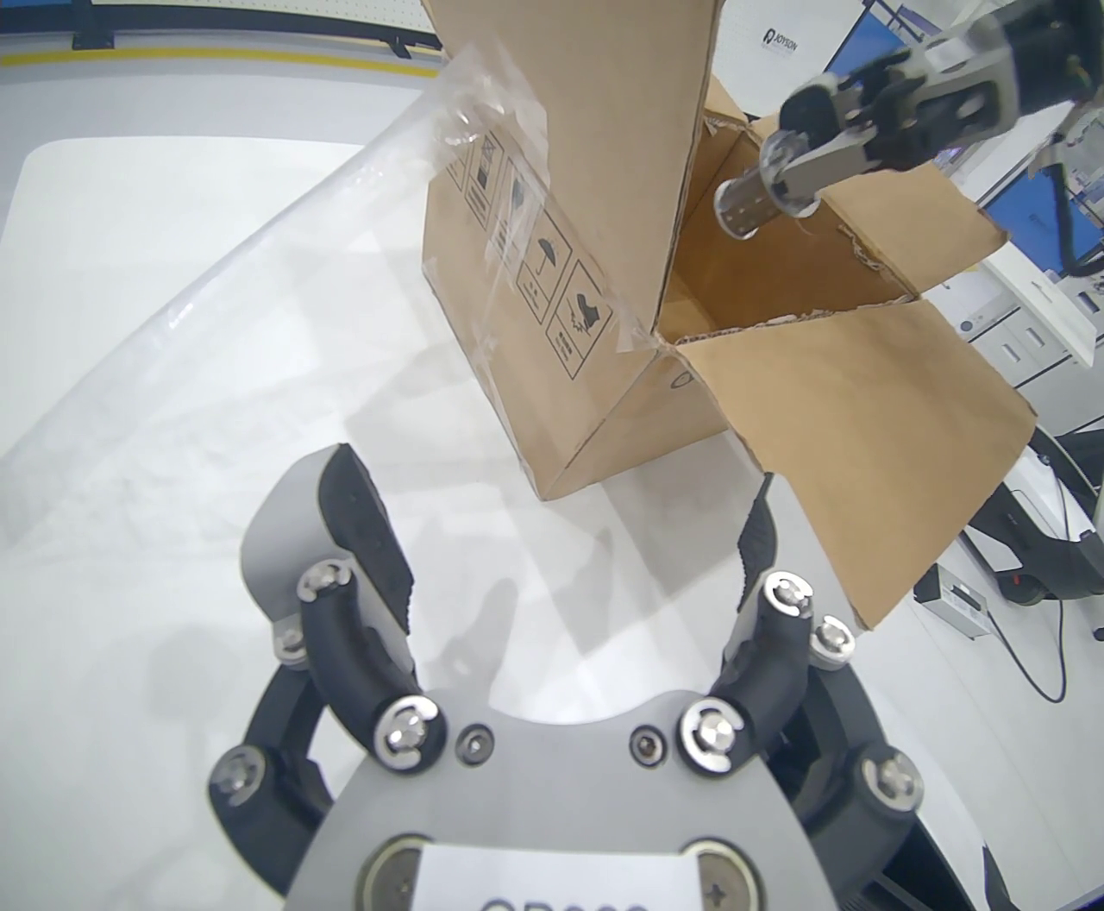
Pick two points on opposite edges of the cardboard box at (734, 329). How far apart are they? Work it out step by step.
Physical size ≈ 29.6 cm
Opposite edges: (484, 138), (973, 512)
Size in pixels = √((973 − 484)² + (512 − 138)²) = 616 px
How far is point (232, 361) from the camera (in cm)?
26.2
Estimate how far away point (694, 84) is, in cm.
9.5
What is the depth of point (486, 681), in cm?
22.7
